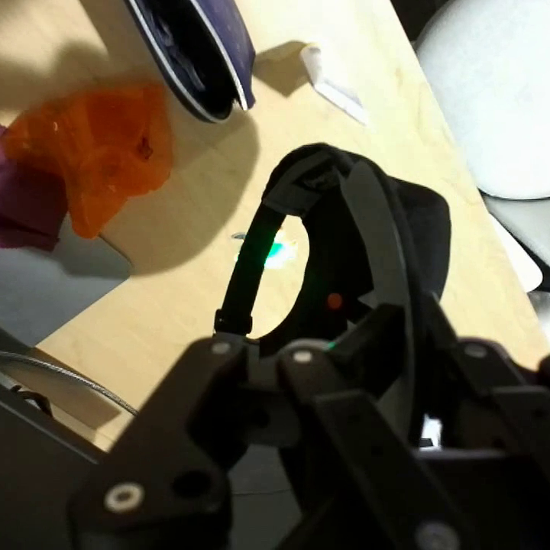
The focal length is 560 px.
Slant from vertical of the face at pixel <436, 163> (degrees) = 90
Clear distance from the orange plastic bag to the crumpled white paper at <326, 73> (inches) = 4.7
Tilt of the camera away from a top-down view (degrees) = 38
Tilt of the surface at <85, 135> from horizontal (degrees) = 23
